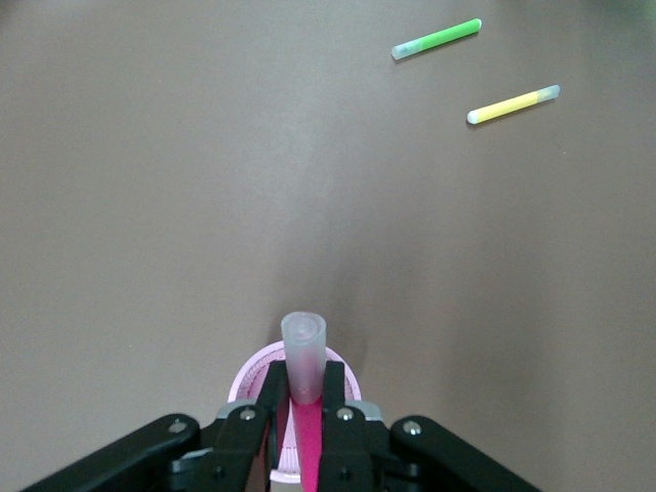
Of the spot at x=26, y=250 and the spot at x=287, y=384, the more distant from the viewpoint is the spot at x=26, y=250.
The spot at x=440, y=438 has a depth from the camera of 10.6 cm.
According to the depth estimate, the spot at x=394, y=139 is 45.4 cm from the camera.
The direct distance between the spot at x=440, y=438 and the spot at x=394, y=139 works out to 39.2 cm.
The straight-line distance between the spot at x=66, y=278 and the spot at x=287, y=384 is 31.6 cm.
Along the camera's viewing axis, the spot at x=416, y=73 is 48.6 cm out.
